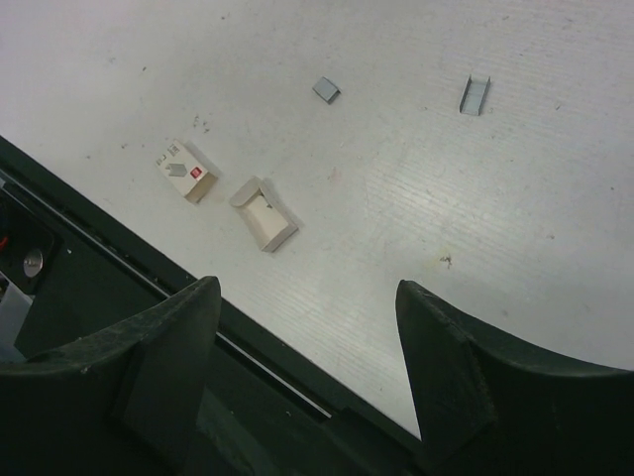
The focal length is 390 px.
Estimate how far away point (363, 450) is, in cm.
25.2
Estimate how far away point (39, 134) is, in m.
0.440
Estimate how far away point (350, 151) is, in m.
0.285
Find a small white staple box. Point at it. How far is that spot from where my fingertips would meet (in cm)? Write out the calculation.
Where the fingertips would meet: at (307, 285), depth ≈ 14.9 cm
Small white staple box: at (179, 166), depth ≈ 32.5 cm
Ahead = object depth - fingertip depth = 32.5 - 14.9 = 17.6 cm
Right of the fingertips ≈ -11.0 cm
Down from the fingertips ≈ -7.8 cm
Total distance = √(ahead² + right² + down²) = √(17.6² + (-11.0)² + (-7.8)²) = 22.2 cm
